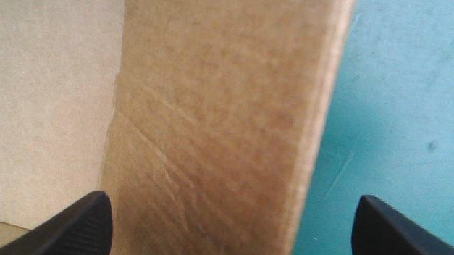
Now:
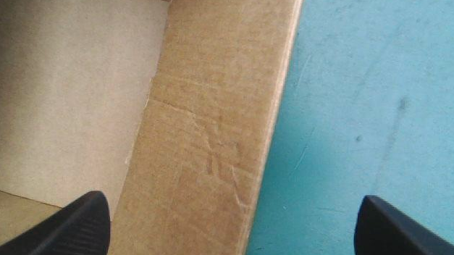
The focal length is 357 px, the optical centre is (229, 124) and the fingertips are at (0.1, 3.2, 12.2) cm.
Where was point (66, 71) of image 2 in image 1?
out of view
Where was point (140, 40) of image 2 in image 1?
[92, 1]
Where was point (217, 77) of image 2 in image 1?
[193, 100]
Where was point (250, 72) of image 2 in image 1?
[245, 107]
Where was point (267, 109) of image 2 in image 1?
[280, 201]
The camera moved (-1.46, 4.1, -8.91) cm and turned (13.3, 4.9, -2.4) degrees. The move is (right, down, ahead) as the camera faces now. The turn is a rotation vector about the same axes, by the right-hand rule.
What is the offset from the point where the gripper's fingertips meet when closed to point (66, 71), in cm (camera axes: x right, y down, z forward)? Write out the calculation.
Match in image 1: out of view, so can't triangulate
Depth by eye ~ 27.7 cm
Right of the camera = (x - centre x) * depth / focal length = (66 - 229) * 27.7 / 357 = -12.6 cm
Down from the camera = (y - centre y) * depth / focal length = (71 - 124) * 27.7 / 357 = -4.1 cm
From the fingertips = (right, down, depth) - fingertips = (-12.6, -4.1, 27.7) - (0.1, 3.2, 12.2) = (-12.7, -7.3, 15.5) cm
If I closed now, would that point be between the fingertips? no
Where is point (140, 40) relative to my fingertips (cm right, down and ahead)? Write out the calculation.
Match in image 1: (92, 1)
Lens distortion: small
Corrected for the turn = (92, 1) rotated by (-13.3, -4.9, 2.4) degrees = (68, 80)
Disparity in x = 68 - 140 = -72 px
Pixels from centre = 68 - 229 = -161 px
Depth = (focal length * move right - pixels from centre * move ahead) / disparity = (357 * (-1.46) - (-161) * (-8.91)) / (-72) = (-521.22 - 1434.51) / (-72) = -1955.73 / (-72) = 27.2 cm
Right of the camera = (x - centre x) * depth / focal length = (140 - 229) * 27.2 / 357 = -6.8 cm
Down from the camera = (y - centre y) * depth / focal length = (40 - 124) * 27.2 / 357 = -6.4 cm
From the fingertips = (right, down, depth) - fingertips = (-6.8, -6.4, 27.2) - (0.1, 3.2, 12.2) = (-6.9, -9.6, 15.0) cm
If I closed now, would that point be between the fingertips? no
